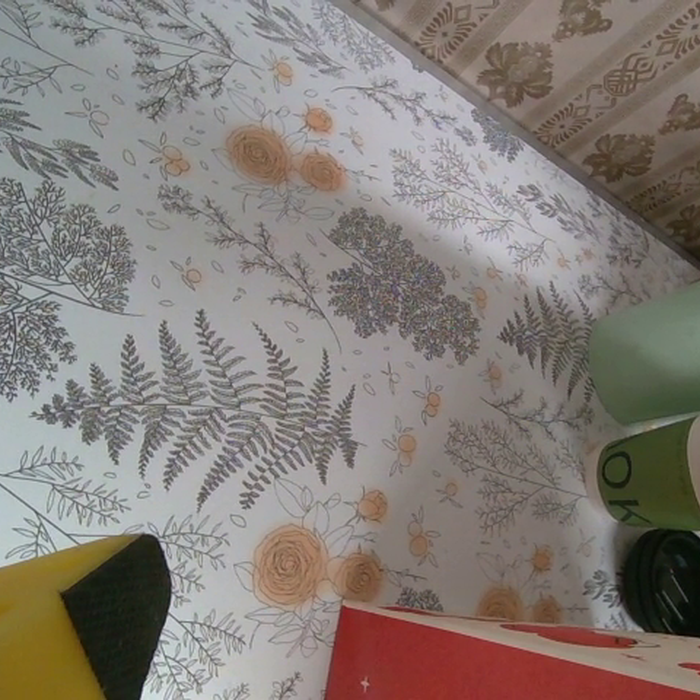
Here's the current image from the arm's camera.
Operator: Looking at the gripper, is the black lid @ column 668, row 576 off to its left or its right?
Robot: right
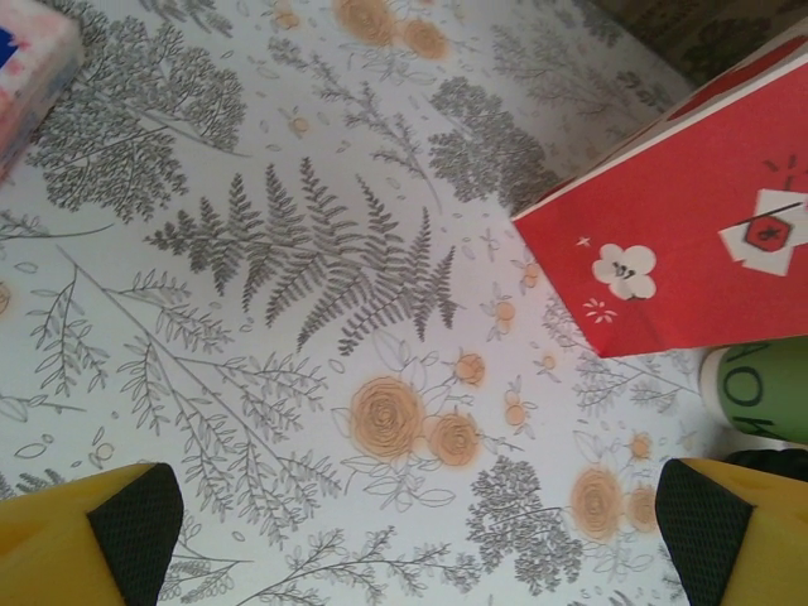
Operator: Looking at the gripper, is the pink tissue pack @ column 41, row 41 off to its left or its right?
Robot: left
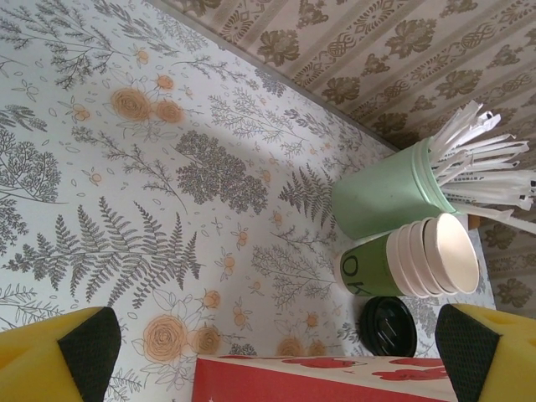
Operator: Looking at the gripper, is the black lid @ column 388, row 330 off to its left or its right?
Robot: right
